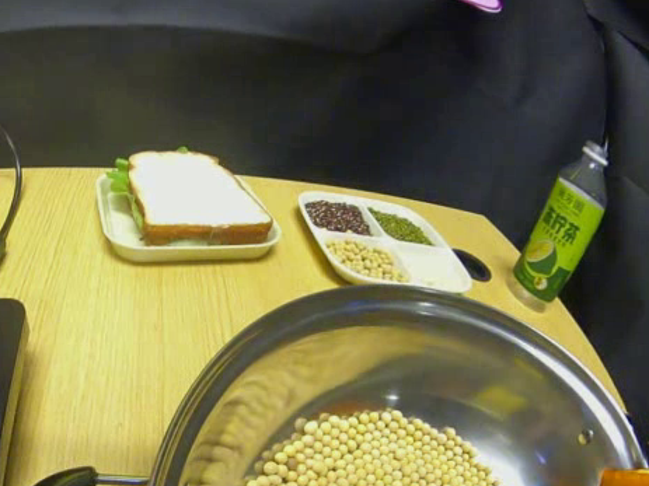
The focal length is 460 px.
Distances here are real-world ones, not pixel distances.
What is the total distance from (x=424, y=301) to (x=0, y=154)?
498 mm

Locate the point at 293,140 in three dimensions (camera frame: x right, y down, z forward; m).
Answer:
(-0.031, -0.158, 0.614)

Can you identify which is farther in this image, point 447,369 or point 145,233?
point 145,233

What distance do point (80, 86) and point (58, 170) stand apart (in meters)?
0.130

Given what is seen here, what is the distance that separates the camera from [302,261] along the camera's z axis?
371 millimetres

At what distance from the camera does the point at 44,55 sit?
41.0 cm

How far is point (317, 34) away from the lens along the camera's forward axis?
1.796 ft

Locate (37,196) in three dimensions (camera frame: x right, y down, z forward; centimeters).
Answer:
(-26.1, -6.1, 35.9)

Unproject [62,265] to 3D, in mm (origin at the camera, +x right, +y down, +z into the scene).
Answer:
(-185, 14, 279)

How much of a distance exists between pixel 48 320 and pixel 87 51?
388mm

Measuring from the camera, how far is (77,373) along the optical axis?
0.664ft

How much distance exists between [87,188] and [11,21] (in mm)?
261

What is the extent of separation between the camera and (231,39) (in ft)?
1.663

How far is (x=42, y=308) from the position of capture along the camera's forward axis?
23.5 centimetres

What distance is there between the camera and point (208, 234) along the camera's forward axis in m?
0.327

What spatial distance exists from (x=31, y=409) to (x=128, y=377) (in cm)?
5.8

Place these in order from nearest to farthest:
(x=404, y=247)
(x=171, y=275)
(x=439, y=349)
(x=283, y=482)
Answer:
(x=283, y=482), (x=439, y=349), (x=171, y=275), (x=404, y=247)

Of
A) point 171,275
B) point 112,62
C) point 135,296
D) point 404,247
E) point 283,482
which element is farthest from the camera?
point 112,62

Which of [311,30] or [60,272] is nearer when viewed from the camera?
[60,272]

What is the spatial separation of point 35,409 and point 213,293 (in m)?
0.154

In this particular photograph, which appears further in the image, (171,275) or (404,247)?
(404,247)

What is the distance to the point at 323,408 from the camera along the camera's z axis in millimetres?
223

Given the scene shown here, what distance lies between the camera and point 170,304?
27.8cm
